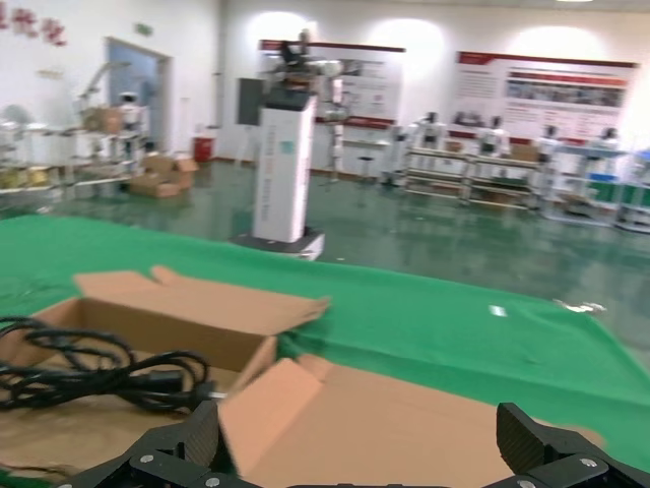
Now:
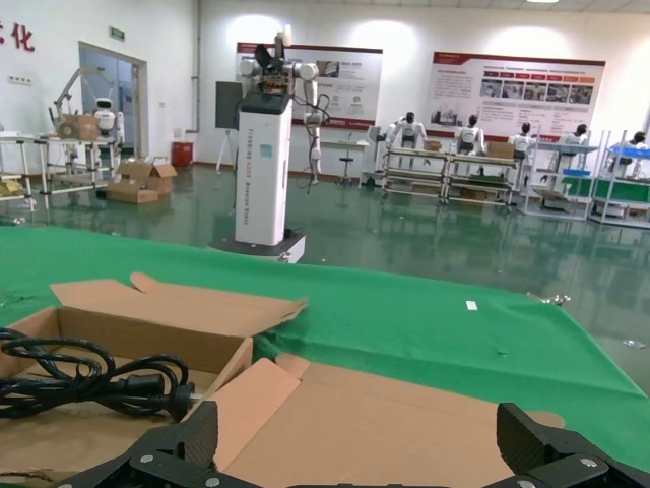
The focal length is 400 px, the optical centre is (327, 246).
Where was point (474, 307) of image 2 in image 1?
[503, 313]
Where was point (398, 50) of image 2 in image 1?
[421, 49]
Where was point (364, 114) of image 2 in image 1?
[385, 113]
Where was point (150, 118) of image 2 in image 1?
[173, 113]
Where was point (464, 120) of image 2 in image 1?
[487, 121]
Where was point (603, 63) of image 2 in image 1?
[635, 65]
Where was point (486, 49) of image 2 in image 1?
[512, 49]
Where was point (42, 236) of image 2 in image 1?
[66, 226]
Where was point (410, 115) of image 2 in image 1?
[432, 115]
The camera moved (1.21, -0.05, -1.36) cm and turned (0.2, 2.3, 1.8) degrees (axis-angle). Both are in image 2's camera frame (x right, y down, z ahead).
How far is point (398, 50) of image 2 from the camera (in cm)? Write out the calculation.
Same point in image 1: (421, 49)
Lens distortion: small
Without the rotation = (421, 49) rotated by (-0.2, -2.3, -1.8) degrees = (398, 50)
Shift in x = 398 - 398 = 0 px, too small to triangulate
Depth ≈ 589.6 cm
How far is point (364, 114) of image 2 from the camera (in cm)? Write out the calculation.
Same point in image 1: (385, 113)
Lens distortion: small
Without the rotation = (385, 113) rotated by (-0.2, -2.3, -1.8) degrees = (364, 114)
Shift in x = 364 - 364 = 0 px, too small to triangulate
Depth ≈ 616.9 cm
